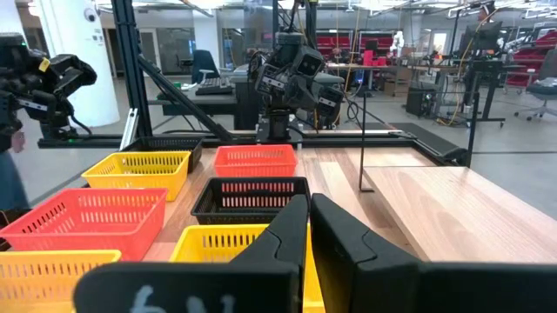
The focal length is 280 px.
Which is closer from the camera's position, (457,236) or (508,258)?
(508,258)

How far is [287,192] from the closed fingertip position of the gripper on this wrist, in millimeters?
371

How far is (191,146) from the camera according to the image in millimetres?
791

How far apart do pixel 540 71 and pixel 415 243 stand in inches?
199.89

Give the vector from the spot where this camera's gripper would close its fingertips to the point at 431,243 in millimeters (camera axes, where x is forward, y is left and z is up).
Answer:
(210, -159, -80)

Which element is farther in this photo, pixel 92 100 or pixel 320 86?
pixel 92 100

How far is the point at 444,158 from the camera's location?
2.241ft

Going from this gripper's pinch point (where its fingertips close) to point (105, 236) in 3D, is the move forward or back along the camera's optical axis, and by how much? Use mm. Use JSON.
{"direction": "forward", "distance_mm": 219}

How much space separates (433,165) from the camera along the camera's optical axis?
68.7cm

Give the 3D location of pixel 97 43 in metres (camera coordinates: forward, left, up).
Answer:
(2.568, 1.706, 1.053)

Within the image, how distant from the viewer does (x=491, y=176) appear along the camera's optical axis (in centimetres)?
255.1

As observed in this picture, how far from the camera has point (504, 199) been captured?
416mm

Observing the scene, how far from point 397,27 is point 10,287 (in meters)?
4.79

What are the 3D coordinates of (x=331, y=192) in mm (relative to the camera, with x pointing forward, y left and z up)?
(519, -89, -65)

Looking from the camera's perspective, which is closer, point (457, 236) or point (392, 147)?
point (457, 236)

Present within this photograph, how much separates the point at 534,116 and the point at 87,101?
6.12 m

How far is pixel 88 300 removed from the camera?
0.117 feet

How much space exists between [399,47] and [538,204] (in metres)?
2.81

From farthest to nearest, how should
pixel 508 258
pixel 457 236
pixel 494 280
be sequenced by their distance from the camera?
pixel 457 236, pixel 508 258, pixel 494 280

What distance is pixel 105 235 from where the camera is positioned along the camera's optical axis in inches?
12.91

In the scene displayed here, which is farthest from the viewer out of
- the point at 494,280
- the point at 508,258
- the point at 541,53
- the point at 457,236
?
the point at 541,53

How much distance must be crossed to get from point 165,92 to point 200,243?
1.870 ft

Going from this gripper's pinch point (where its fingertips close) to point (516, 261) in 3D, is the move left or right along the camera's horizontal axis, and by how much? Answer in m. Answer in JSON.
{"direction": "right", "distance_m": 0.238}

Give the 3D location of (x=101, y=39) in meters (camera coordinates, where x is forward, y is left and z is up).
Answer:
(2.590, 1.681, 1.095)

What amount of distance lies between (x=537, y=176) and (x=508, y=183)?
1.250ft

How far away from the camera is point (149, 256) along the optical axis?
0.39m

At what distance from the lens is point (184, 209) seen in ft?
1.69
